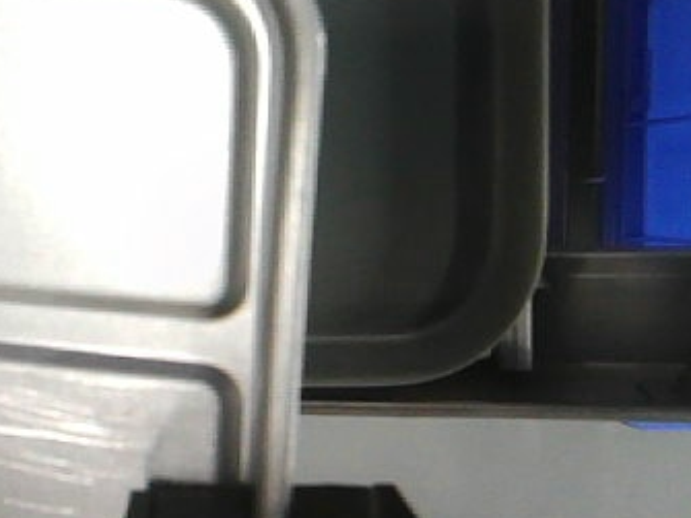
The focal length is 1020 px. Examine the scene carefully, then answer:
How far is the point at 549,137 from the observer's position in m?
0.26

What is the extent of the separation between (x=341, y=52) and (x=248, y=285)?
16.2cm

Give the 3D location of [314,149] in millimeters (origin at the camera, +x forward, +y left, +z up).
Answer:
(124, 4, 13)

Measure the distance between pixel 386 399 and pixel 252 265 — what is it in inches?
5.98

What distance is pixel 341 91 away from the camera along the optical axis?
10.74 inches

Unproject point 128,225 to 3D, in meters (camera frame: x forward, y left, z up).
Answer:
(0.127, 0.027, 0.004)

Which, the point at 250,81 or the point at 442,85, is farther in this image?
the point at 442,85

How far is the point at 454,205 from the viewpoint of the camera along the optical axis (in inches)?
10.72

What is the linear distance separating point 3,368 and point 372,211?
15.2 centimetres

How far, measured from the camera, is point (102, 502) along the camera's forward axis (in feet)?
0.44

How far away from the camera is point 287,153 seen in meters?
0.12

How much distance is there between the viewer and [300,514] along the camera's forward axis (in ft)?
0.34

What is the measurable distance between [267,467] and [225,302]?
0.068 ft

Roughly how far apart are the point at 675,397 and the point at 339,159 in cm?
11.5

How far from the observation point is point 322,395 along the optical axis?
0.884 ft

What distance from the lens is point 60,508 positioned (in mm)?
134

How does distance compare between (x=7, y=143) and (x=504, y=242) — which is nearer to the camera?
(x=7, y=143)

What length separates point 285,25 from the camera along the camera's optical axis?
0.12 meters

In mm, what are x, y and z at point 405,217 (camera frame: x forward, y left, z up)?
(272, -16, 11)
